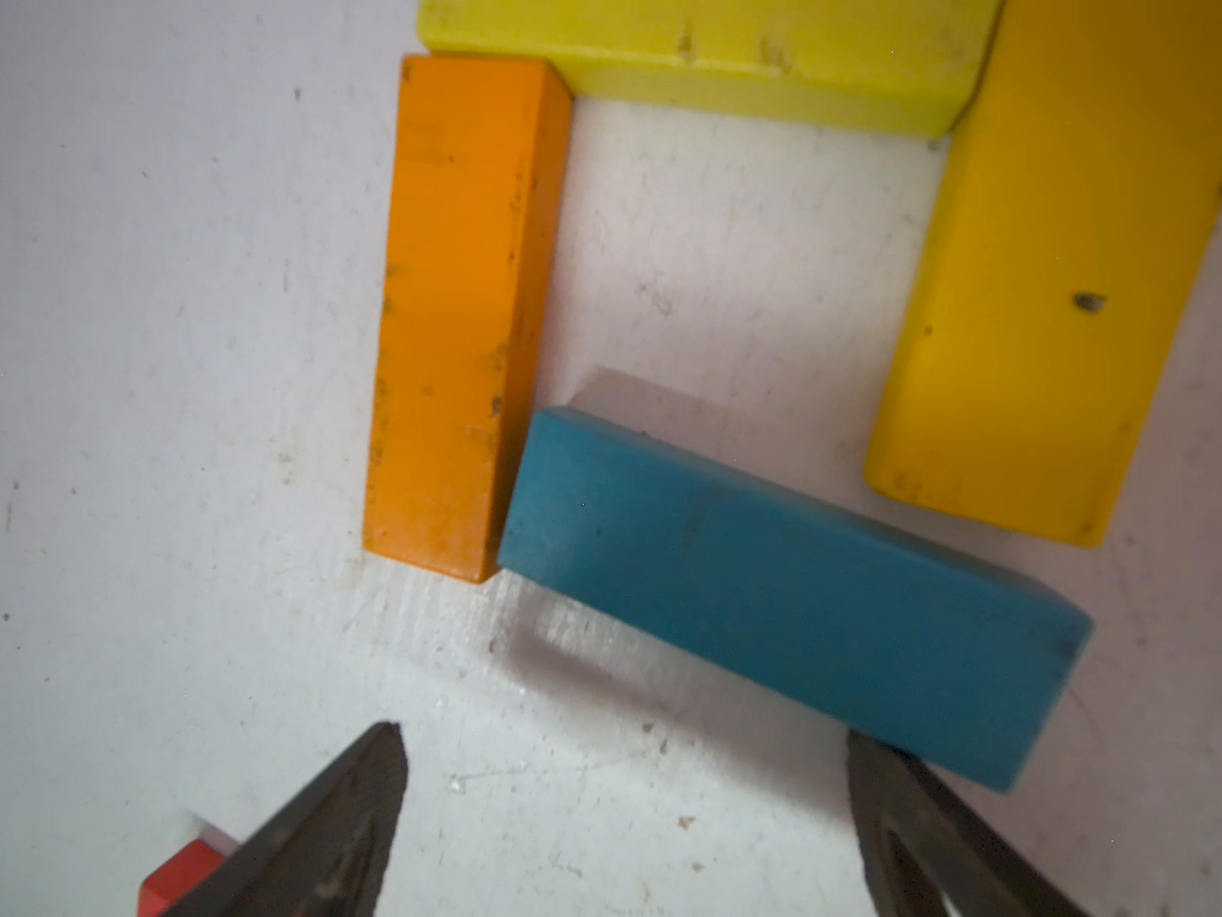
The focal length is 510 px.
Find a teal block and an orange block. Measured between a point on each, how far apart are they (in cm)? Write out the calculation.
Teal block: at (932, 647), depth ≈ 8.0 cm
Orange block: at (483, 112), depth ≈ 8.9 cm
Offset in the image plane ≈ 11.1 cm
Depth offset = 8.9 - 8.0 = 0.9 cm
Distance = √(offset in the image plane² + depth offset²) = √(11.1² + 0.9²) = 11.1 cm
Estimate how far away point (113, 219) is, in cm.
13.1
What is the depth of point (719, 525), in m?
0.087
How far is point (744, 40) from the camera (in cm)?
7.6
